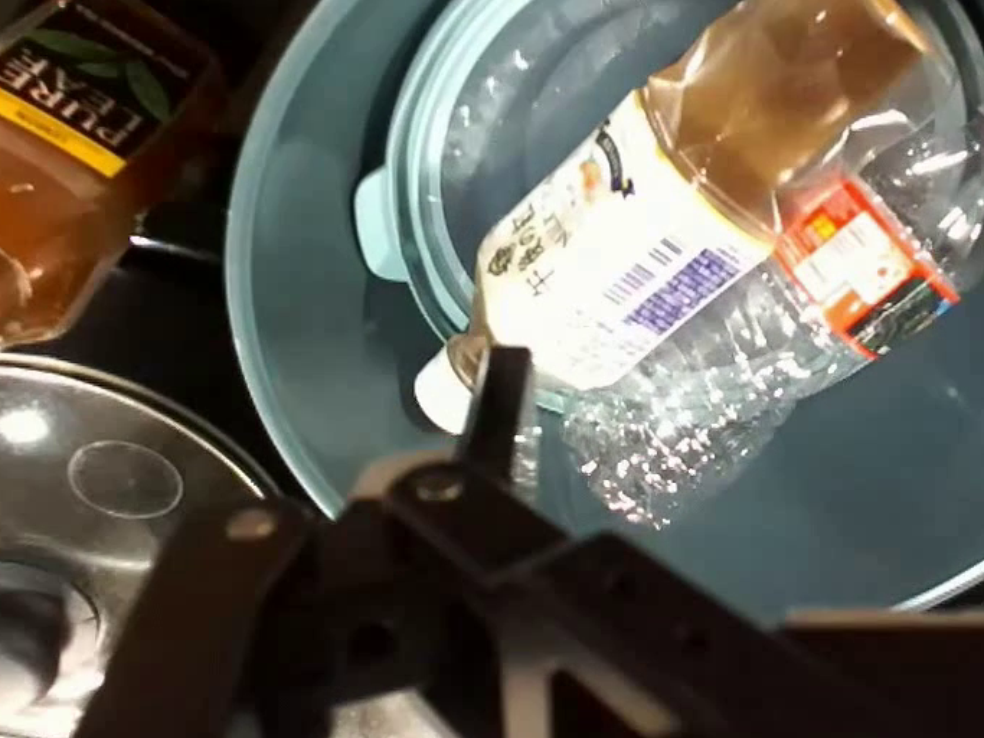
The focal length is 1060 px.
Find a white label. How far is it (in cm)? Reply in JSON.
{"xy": [607, 258], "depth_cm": 33.4}
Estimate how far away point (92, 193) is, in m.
0.290
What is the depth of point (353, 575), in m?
0.110
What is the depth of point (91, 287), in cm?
30.1
